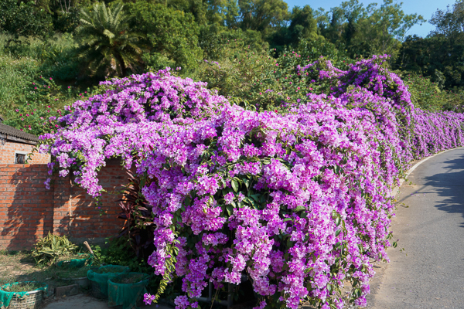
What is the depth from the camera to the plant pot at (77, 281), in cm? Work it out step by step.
Edge pixels: (61, 279), (87, 277)
Real span across the view ≈ 36.7 cm
Apparent span = √((87 - 61)² + (279 - 277)²) = 26 px
Focal length ≈ 310 px
Depth = focal length · real span / apparent span = 310 · 36.7 / 26 = 437.6 cm
